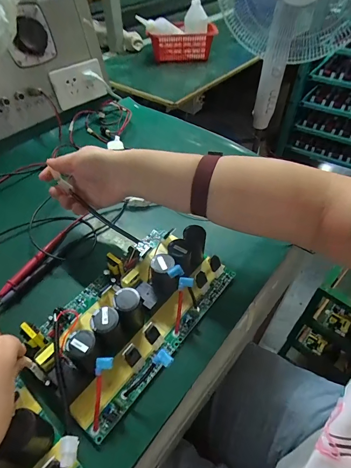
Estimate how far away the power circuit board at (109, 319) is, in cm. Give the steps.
Edges: (36, 378), (205, 230)
True size: about 26.1 cm
Size in pixels = sqrt((205 - 36)^2 + (378 - 230)^2) = 225 px
Focal length: about 300 px
Distance from the camera = focal length * true size / size in pixels = 300 * 26.1 / 225 = 34.8 cm
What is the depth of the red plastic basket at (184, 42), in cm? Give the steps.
Edges: (151, 45), (218, 33)
True size: about 19.4 cm
Size in pixels = sqrt((218 - 151)^2 + (45 - 33)^2) = 68 px
Distance from the camera = focal length * true size / size in pixels = 300 * 19.4 / 68 = 85.6 cm
